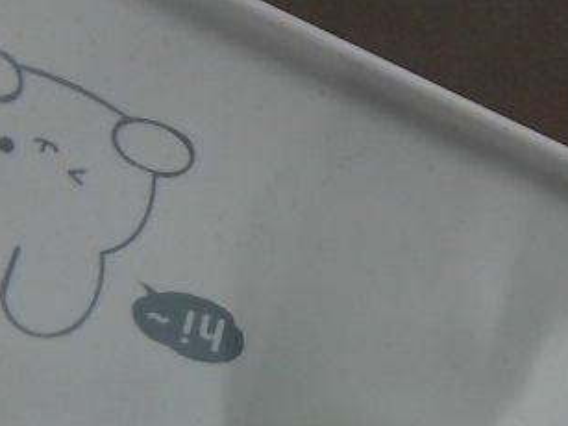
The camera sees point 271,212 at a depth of 8.0 inches.
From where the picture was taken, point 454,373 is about 8.2 inches away.
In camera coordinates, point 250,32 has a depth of 7.6 inches.
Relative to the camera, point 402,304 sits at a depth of 8.1 inches.
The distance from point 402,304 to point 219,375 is 1.9 inches.
